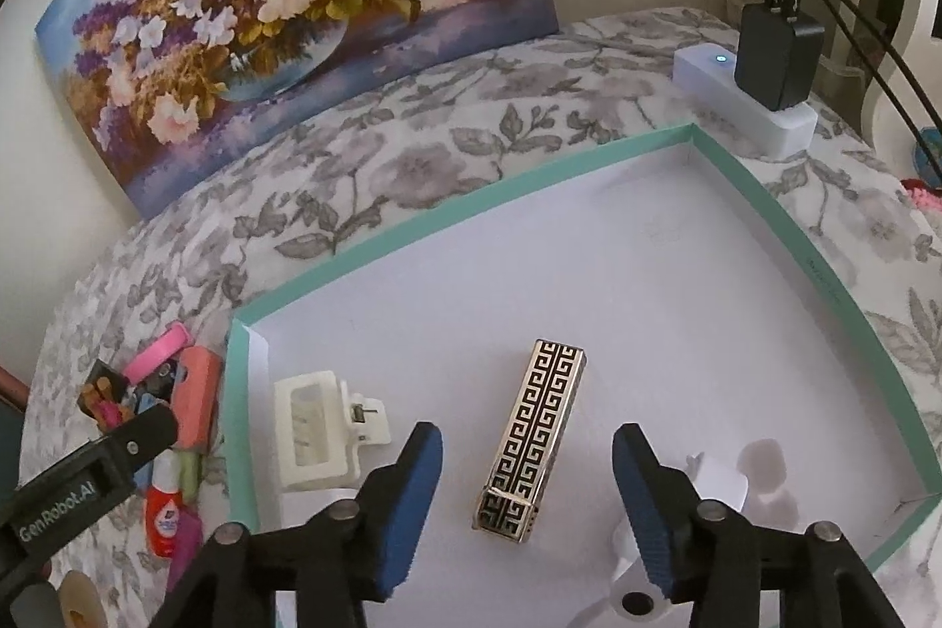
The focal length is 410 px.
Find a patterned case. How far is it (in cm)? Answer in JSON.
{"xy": [531, 442], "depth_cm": 14.8}
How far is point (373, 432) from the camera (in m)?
0.169
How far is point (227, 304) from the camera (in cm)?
24.6
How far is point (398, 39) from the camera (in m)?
0.318
